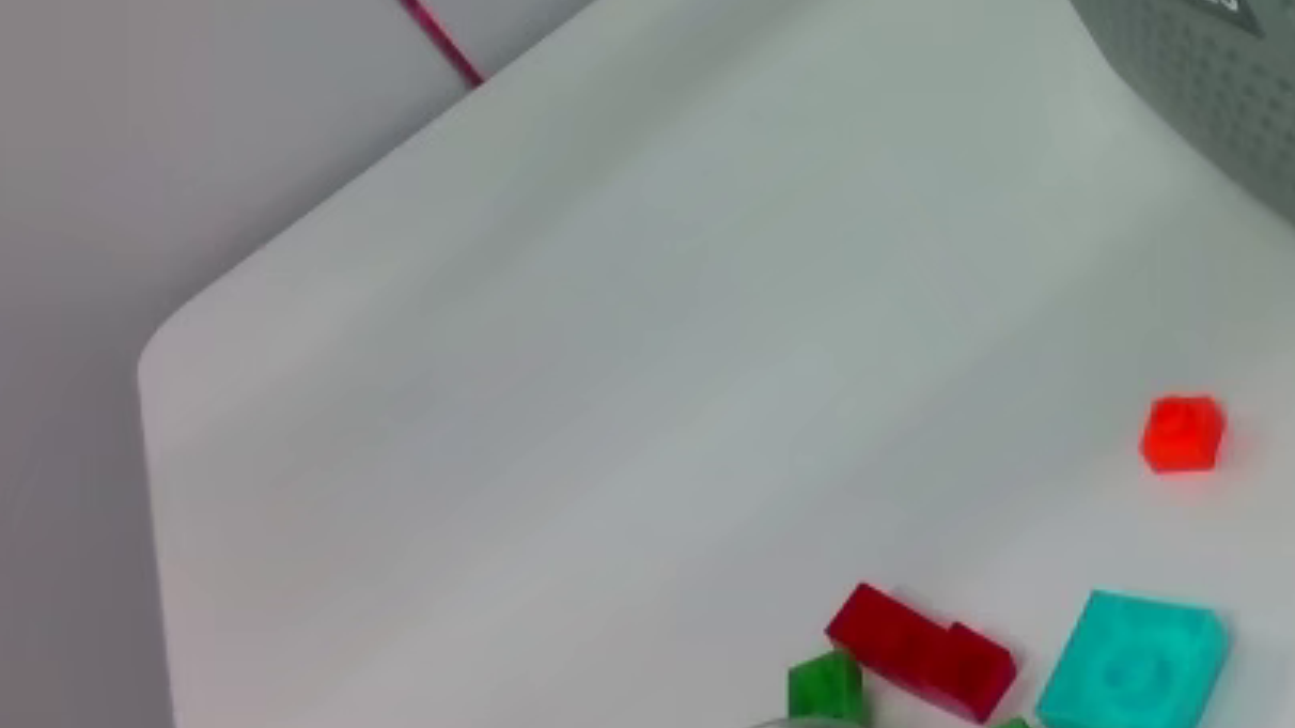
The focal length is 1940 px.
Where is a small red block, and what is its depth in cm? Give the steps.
Position in the image: (1181, 431)
Endpoints: (1142, 434), (1226, 434)
Size in pixels = 1226 - 1142 = 84 px
Physical size: about 2.0 cm
Distance = focal length * physical size / size in pixels = 1940 * 2.0 / 84 = 46.2 cm
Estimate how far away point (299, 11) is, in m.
0.83
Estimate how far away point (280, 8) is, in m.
0.82
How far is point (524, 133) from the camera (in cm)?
78.9
